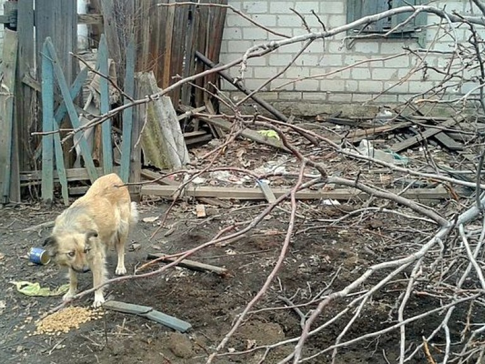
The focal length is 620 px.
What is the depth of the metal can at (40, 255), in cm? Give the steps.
Edges: (28, 256), (50, 256)
Real size ≈ 19.4 cm
Size in pixels = 50 - 28 = 22 px
Distance from the camera = focal length · real size / size in pixels = 620 · 19.4 / 22 = 546.7 cm
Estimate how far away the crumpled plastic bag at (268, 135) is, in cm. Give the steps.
Edges: (257, 131), (279, 137)
Real size ≈ 37.8 cm
Size in pixels = √((279 - 257)² + (137 - 131)²) = 23 px
Distance from the camera = focal length · real size / size in pixels = 620 · 37.8 / 23 = 1019.0 cm
